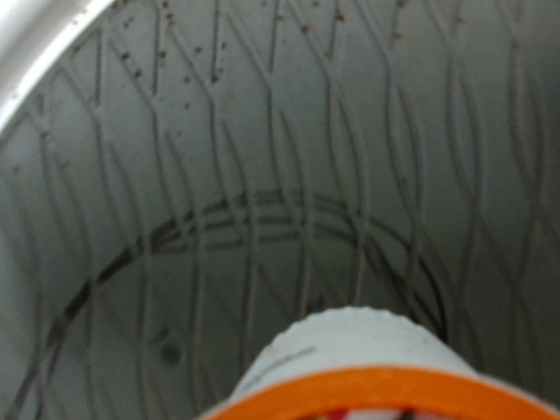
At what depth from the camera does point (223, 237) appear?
11.3cm

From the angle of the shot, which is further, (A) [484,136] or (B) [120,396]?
(B) [120,396]

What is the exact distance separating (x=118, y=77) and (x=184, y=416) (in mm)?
64

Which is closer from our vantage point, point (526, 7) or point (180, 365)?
point (526, 7)

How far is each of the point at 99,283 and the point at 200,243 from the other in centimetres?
2.1

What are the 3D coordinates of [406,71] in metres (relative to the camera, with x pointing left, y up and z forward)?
(-0.021, 0.023, 0.102)

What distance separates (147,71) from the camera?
0.107 metres

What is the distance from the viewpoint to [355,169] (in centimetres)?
10.7

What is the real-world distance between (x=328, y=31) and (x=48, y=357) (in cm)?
8.0

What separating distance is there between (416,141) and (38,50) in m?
0.064

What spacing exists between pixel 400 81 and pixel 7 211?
7.3 cm

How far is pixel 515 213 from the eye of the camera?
0.344 ft

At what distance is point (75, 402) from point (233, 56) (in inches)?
2.87

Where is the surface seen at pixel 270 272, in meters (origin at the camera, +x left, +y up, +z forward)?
(0.002, -0.011, 0.113)

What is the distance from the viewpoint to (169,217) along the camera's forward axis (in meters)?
0.113

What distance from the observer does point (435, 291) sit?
0.110 metres

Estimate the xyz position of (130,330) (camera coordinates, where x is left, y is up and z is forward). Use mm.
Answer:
(28, -23, 119)

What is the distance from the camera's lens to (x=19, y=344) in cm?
12.2

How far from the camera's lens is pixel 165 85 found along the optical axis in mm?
107

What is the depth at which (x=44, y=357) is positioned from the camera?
12.2 cm

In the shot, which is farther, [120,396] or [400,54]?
[120,396]
